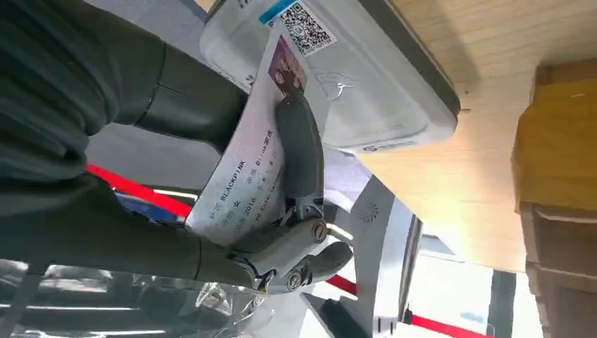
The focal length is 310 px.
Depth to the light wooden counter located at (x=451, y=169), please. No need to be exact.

10 inches

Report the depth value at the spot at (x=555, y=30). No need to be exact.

5 inches

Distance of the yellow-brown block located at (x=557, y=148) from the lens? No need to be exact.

4 inches

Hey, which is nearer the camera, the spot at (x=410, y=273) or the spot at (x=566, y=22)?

The spot at (x=566, y=22)

